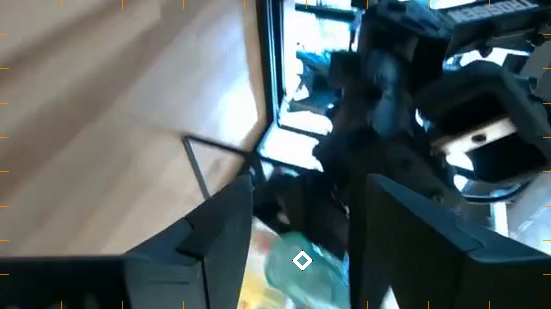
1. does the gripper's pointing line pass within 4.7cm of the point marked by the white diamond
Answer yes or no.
No.
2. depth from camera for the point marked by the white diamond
Roughly 20.7cm.
